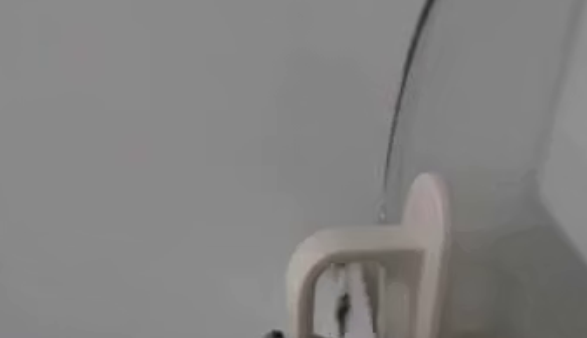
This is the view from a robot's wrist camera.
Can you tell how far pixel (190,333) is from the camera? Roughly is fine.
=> 744 millimeters
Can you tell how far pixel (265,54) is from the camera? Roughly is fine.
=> 587 millimeters
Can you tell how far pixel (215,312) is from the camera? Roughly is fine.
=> 732 millimeters
